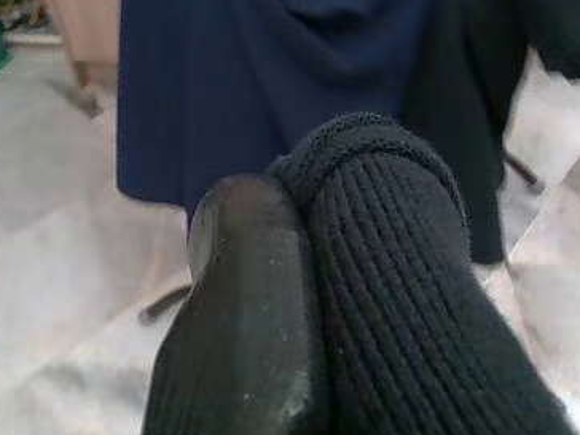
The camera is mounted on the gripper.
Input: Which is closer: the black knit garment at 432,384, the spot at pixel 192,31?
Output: The black knit garment at 432,384
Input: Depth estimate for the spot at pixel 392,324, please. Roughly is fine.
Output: About 6 centimeters
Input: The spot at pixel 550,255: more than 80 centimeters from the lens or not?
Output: Yes
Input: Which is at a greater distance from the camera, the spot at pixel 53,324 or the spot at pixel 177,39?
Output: The spot at pixel 53,324
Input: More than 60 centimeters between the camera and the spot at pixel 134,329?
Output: Yes
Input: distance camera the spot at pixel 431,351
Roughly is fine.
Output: About 6 centimeters
